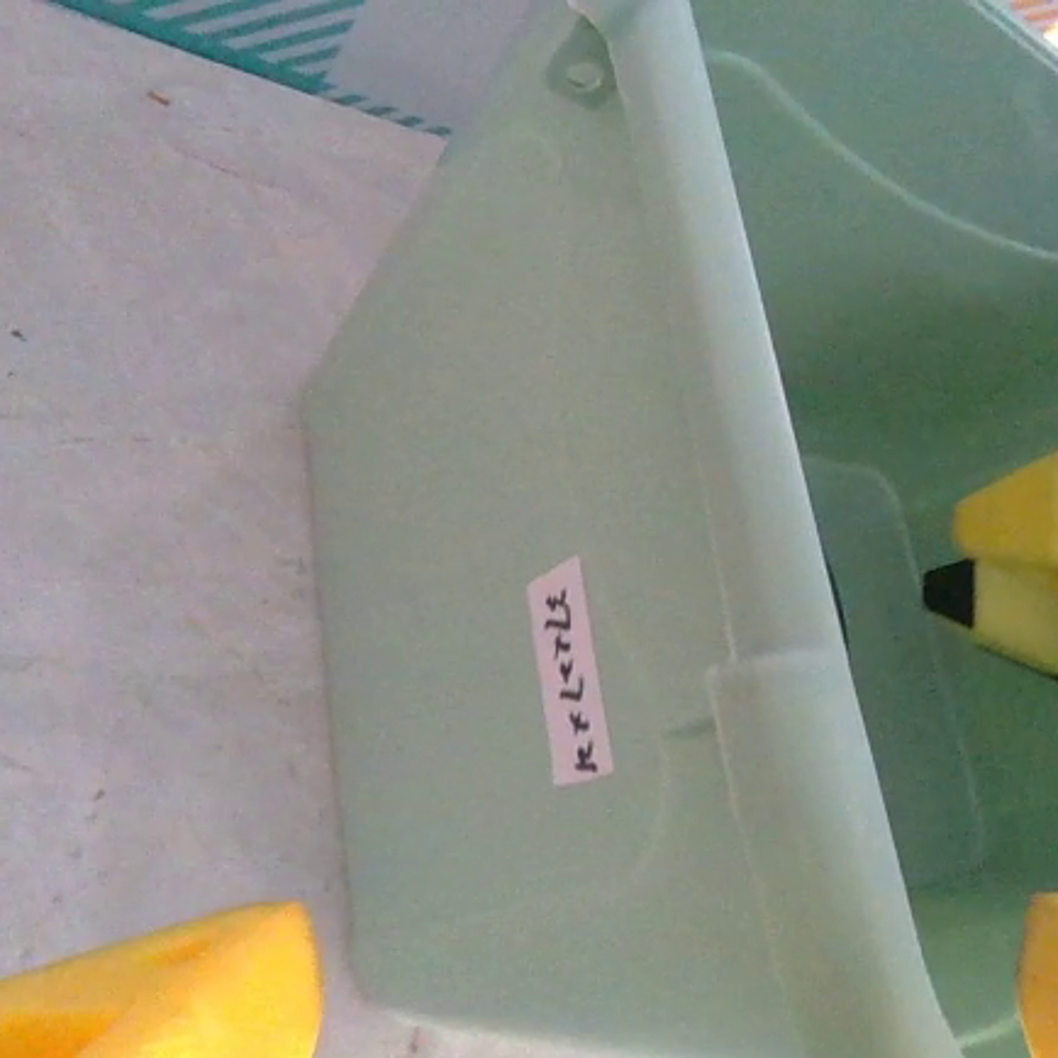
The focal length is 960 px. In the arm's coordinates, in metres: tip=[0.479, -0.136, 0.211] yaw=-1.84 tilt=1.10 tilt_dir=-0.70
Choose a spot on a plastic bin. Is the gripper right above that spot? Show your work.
Plastic bin: pixel (561, 364)
Where the gripper would land: (151, 1033)
Error right in the image ≈ 0.006 m
Error up in the image ≈ 0.099 m
Image right, in the arm's axes = (cos(yaw), sin(yaw)) = (cos(-1.84), sin(-1.84)) = (-0.266, -0.964)
Image up, in the arm's axes = (-sin(yaw), cos(yaw)) = (0.964, -0.266)
Move = error right × image right + error up × image up = 0.006 × (-0.266, -0.964) + 0.099 × (0.964, -0.266) = (0.094, -0.032) m
New position = tip + move = (0.479, -0.136) + (0.094, -0.032) = (0.573, -0.168) m
Length of the move = √(0.094² + (-0.032)²) = 0.099 m
Lined up (within 0.02 m)? 0.099 ≥ 0.02, so no
